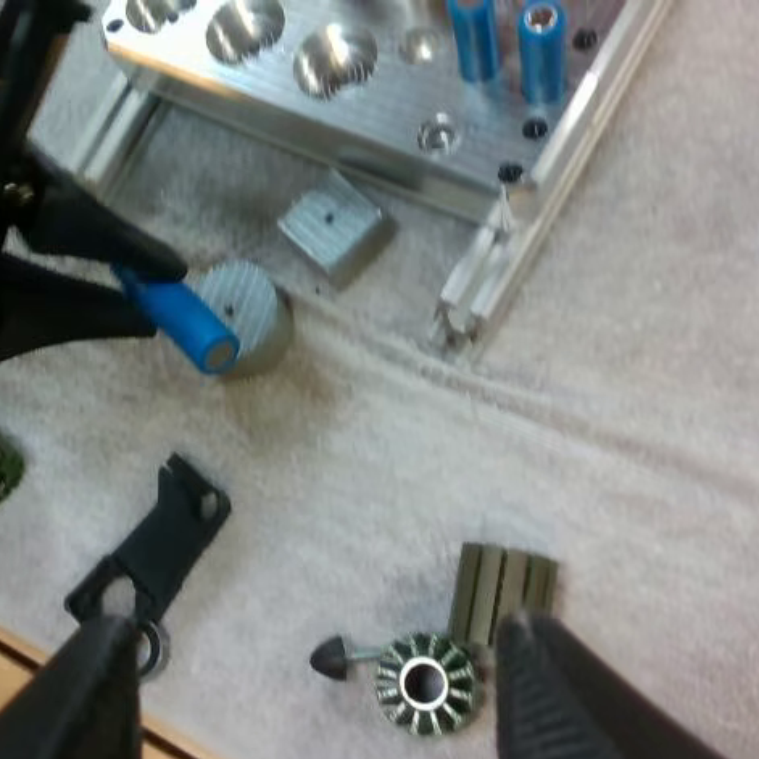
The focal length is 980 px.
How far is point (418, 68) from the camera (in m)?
0.449
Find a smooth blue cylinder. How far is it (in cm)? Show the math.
Position in the image: (474, 28)
Endpoints: (457, 42), (497, 37)
Apparent size = sqrt((497 - 457)^2 + (42 - 37)^2) = 40 px
Actual size: about 1.6 cm
Depth = focal length * actual size / apparent size = 980 * 1.6 / 40 = 39.2 cm
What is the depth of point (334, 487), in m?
0.468
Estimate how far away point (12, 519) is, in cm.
51.5
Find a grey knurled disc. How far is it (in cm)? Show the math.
Position in the image: (239, 290)
Endpoints: (227, 262), (268, 368)
Apparent size = sqrt((268 - 227)^2 + (368 - 262)^2) = 114 px
Actual size: about 5.7 cm
Depth = focal length * actual size / apparent size = 980 * 5.7 / 114 = 49.0 cm
